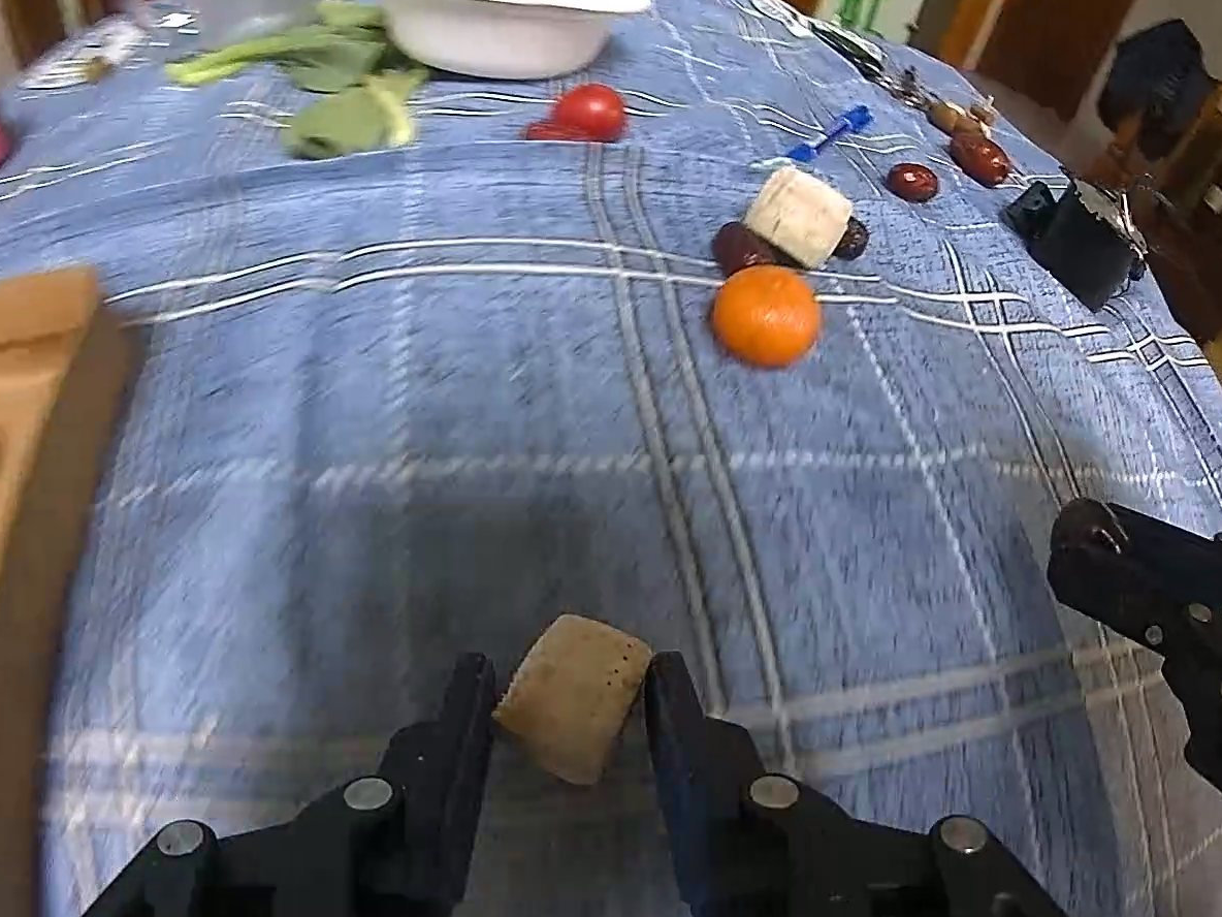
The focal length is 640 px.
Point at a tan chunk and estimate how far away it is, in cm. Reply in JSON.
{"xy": [574, 707], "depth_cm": 10.4}
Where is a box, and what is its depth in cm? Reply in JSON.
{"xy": [58, 388], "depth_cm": 11.8}
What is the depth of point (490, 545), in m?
0.151
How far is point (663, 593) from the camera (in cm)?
15.1
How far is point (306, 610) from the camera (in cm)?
13.6
